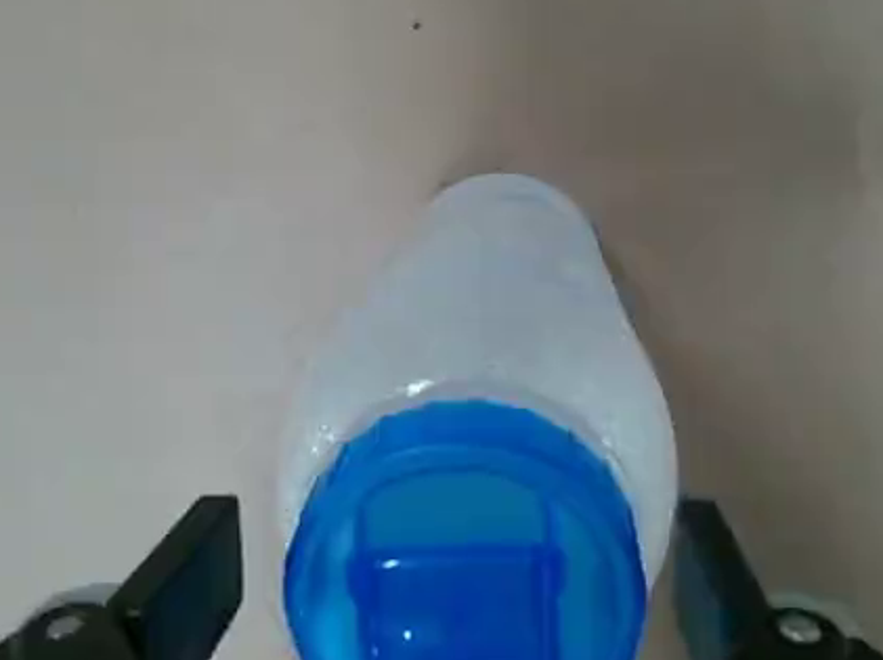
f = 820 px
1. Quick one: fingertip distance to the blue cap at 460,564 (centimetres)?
The distance separating the blue cap at 460,564 from the fingertips is 3.4 centimeters.
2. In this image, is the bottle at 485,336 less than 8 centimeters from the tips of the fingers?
yep
